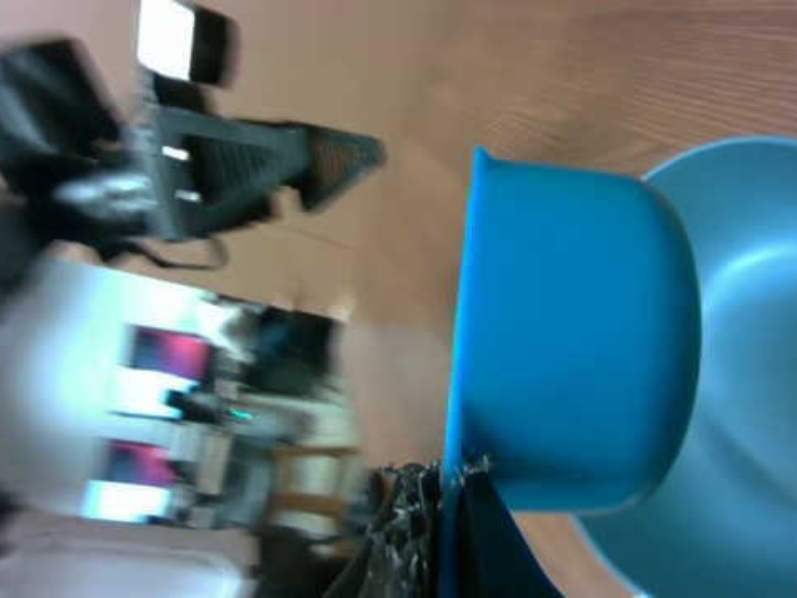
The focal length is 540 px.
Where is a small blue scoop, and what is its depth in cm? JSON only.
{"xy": [578, 329], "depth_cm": 10.0}
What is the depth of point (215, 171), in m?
0.27
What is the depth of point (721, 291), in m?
0.26
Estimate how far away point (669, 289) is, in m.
0.10
